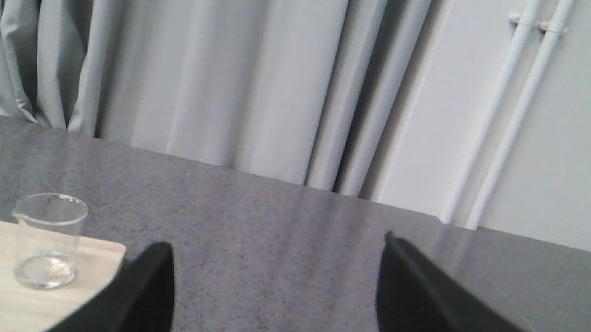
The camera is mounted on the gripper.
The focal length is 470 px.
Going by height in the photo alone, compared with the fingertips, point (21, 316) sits lower.
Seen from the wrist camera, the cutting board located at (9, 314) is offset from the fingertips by 19.1 cm to the left.
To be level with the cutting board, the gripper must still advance 17.9 cm.
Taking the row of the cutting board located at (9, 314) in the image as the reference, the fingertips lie above it.
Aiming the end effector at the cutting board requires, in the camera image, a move down.
